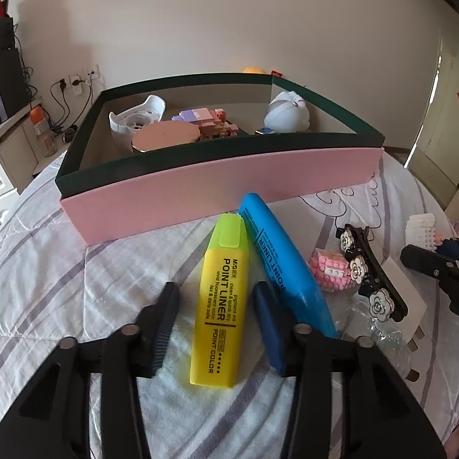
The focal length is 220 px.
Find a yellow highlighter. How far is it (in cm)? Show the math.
Pixel: (222, 300)
Opposite edges: (198, 297), (246, 302)
Size in pixels = sqrt((246 - 198)^2 + (302 - 297)^2) = 48 px
Physical size: about 2.3 cm
Depth = focal length * physical size / size in pixels = 220 * 2.3 / 48 = 10.5 cm
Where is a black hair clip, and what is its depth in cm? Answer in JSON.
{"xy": [387, 303], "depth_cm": 6.8}
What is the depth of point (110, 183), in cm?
11.0
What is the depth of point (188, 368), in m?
0.090
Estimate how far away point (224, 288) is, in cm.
10.3
